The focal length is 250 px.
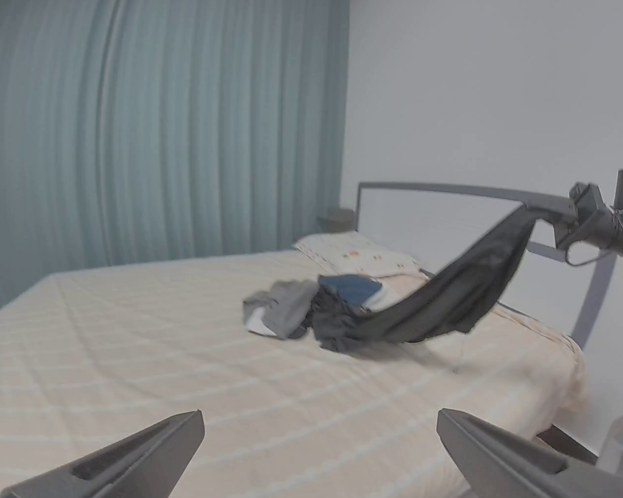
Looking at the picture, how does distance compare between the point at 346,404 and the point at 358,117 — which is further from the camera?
the point at 358,117

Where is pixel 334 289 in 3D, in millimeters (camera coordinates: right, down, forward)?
(72, 125, 795)

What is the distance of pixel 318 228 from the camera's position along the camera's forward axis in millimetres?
2112

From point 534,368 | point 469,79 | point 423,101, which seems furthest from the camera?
point 423,101

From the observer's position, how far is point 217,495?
0.749 feet

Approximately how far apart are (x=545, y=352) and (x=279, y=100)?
78.67 inches

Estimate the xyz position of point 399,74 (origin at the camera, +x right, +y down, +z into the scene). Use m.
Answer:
(0.502, -1.047, 1.339)

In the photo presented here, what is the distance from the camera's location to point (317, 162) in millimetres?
1953

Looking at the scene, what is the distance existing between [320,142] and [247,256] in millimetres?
1061

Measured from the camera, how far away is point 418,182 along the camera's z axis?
4.127ft

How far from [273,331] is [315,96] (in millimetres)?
1813

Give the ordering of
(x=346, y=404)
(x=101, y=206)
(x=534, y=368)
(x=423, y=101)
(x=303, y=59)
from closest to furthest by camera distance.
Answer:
(x=346, y=404) < (x=534, y=368) < (x=423, y=101) < (x=101, y=206) < (x=303, y=59)

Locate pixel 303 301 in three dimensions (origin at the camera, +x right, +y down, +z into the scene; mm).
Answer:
(-22, 142, 681)

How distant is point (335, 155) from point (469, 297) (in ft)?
5.895

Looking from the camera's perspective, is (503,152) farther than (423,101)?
No

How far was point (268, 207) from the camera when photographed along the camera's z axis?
1.839 m

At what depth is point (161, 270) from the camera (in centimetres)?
116.9

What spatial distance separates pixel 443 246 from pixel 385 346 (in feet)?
2.293

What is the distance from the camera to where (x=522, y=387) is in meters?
0.417

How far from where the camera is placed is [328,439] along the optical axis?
1.096 feet

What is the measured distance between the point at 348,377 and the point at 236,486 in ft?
1.013

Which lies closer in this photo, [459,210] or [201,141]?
[459,210]

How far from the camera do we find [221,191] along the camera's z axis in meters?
1.680
